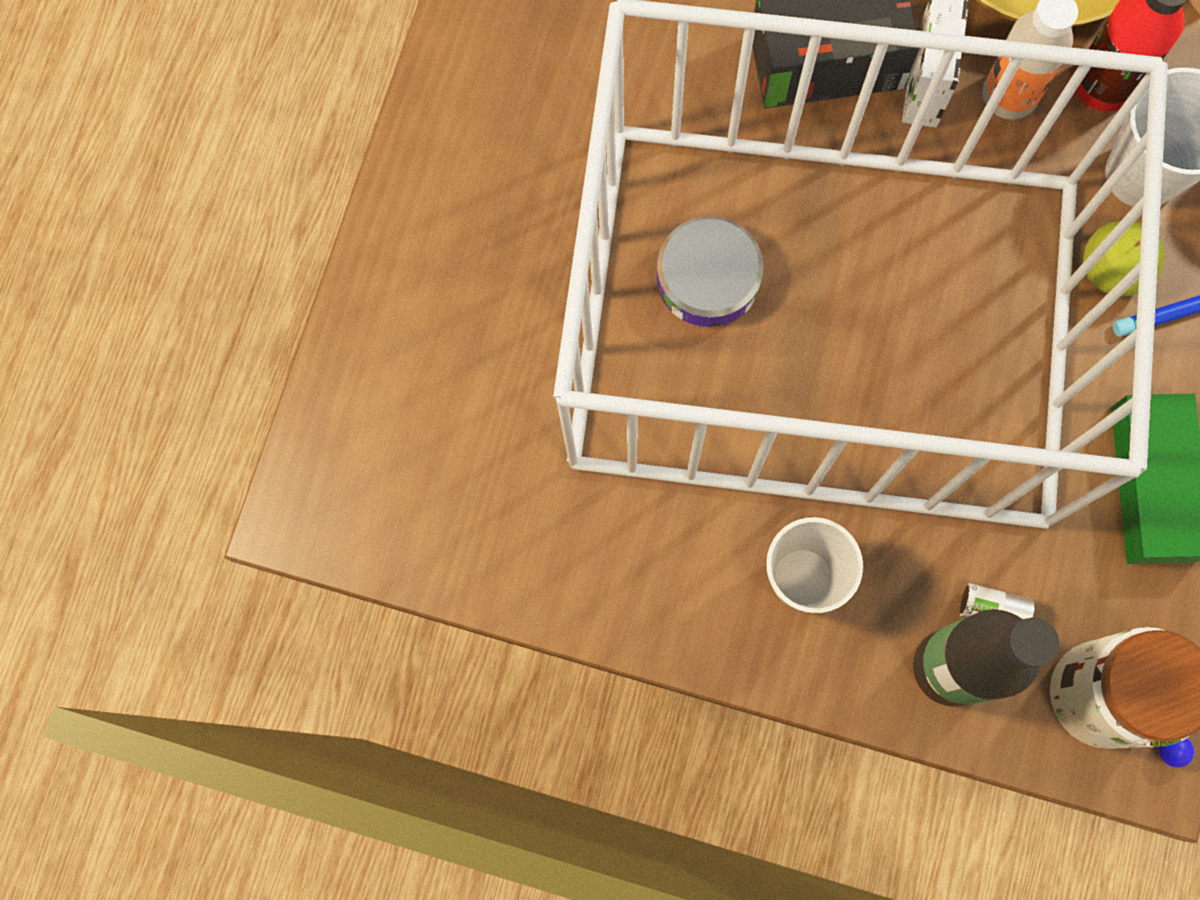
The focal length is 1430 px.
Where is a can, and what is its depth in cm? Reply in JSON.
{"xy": [709, 271], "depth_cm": 113.9}
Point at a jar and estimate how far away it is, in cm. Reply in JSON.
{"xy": [1129, 689], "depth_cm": 96.9}
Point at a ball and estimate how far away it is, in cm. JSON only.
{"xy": [1177, 753], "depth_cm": 106.1}
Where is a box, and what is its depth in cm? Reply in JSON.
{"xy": [834, 55], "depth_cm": 113.7}
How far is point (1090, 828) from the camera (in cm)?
192.4
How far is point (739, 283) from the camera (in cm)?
113.6
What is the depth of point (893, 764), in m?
1.948
